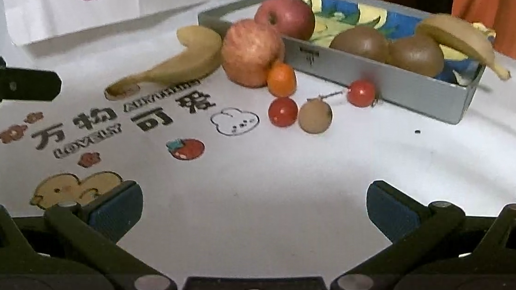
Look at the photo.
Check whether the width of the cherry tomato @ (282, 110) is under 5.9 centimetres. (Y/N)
Y.
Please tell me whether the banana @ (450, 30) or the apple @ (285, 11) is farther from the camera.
The apple.
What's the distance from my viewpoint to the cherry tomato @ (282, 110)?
Around 28.5 centimetres.
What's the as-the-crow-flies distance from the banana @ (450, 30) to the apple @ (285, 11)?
Around 18.0 centimetres.
